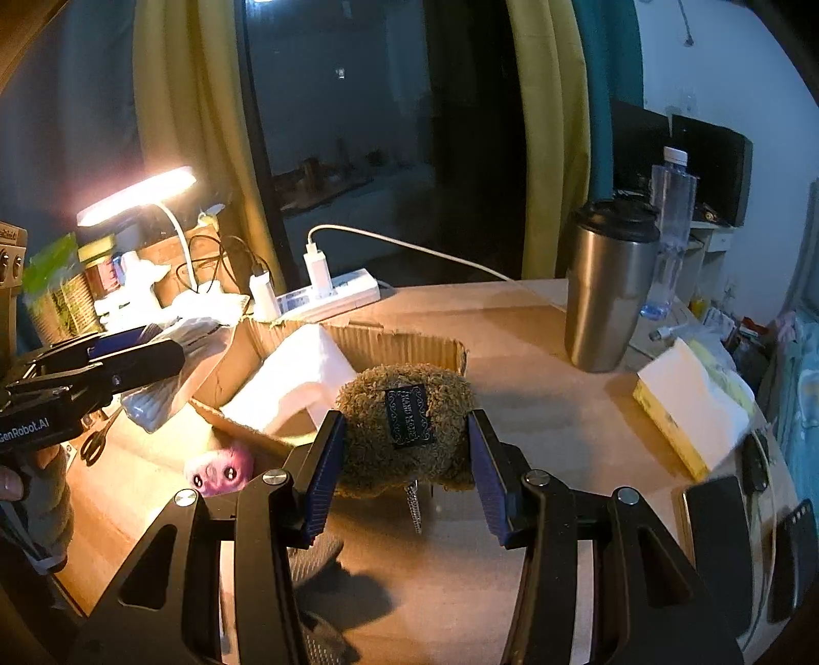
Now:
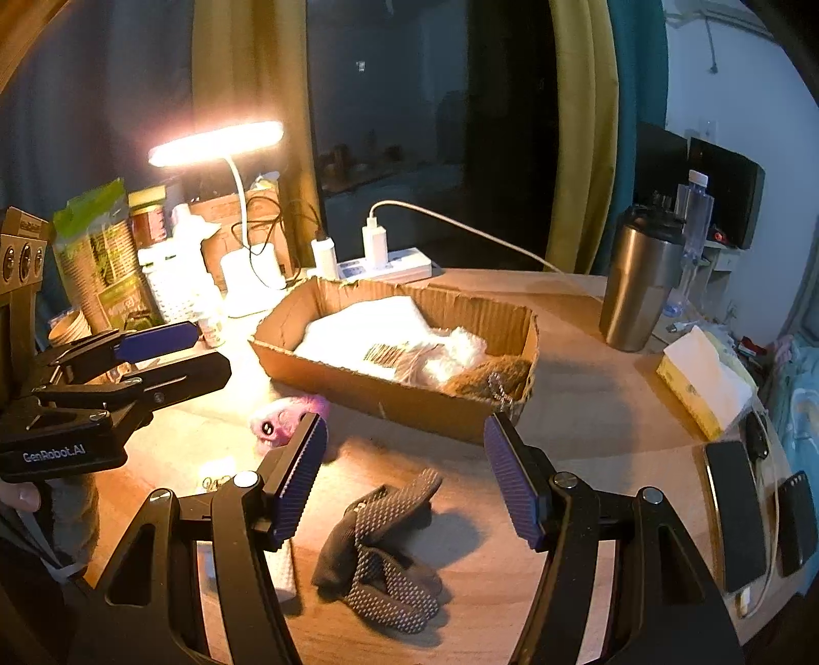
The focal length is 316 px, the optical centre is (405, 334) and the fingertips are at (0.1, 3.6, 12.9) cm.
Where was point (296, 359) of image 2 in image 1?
[213, 414]
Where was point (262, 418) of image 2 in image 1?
[193, 470]
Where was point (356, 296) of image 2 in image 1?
[283, 337]
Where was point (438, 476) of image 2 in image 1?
[339, 540]
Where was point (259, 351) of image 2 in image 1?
[189, 403]
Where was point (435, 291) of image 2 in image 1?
[357, 329]
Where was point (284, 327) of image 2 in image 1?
[219, 373]
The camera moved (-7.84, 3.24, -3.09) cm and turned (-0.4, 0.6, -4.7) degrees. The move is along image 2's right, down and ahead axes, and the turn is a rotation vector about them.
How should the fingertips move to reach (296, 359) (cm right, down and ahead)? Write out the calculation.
In image 1: (213, 414)
Lens distortion: too large to triangulate
Depth ~ 26.0 cm
Right of the camera ~ -9.4 cm
Down from the camera ~ 2.1 cm
Offset = (right, down, depth) - fingertips = (-9.4, 2.1, 26.0) - (0.1, 3.6, 12.9) = (-9.5, -1.5, 13.1) cm
Between the fingers? no
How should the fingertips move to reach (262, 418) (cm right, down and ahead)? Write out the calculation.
In image 1: (193, 470)
Lens distortion: too large to triangulate
Depth ~ 24.8 cm
Right of the camera ~ -12.4 cm
Down from the camera ~ 7.3 cm
Offset = (right, down, depth) - fingertips = (-12.4, 7.3, 24.8) - (0.1, 3.6, 12.9) = (-12.5, 3.7, 11.9) cm
Between the fingers? no
